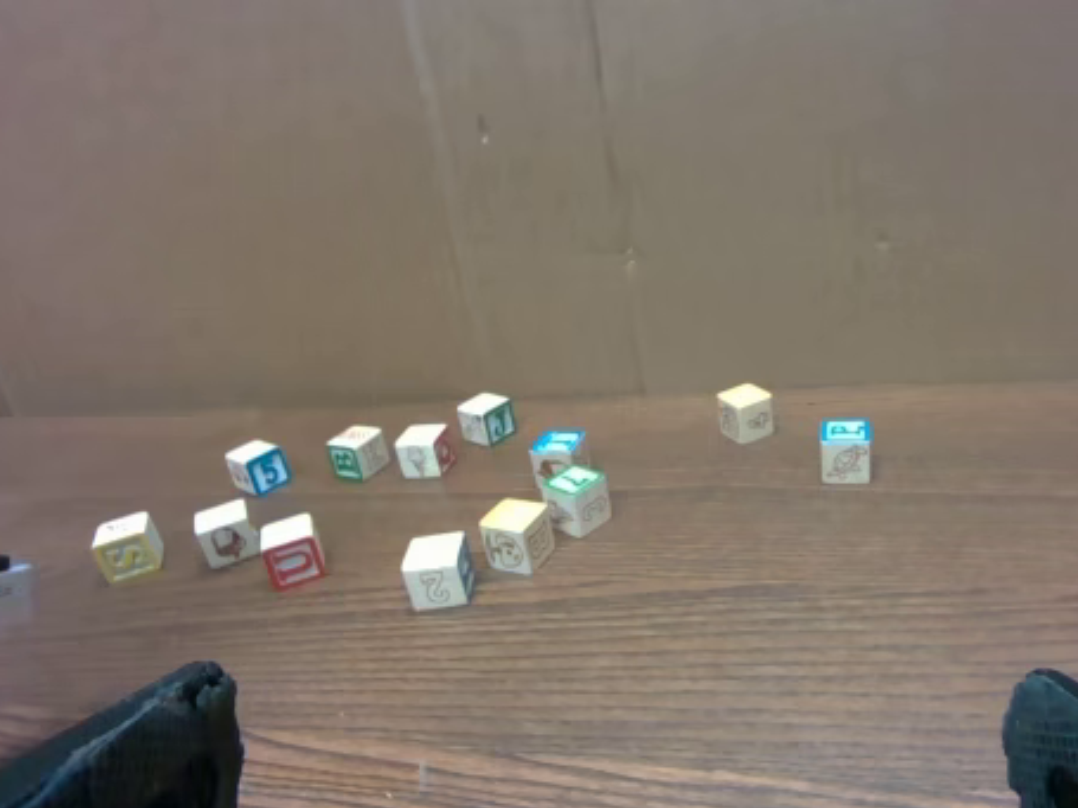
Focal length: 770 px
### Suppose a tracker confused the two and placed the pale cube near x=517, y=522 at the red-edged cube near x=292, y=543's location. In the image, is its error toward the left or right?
Left

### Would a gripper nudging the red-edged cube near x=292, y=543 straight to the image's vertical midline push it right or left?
Right

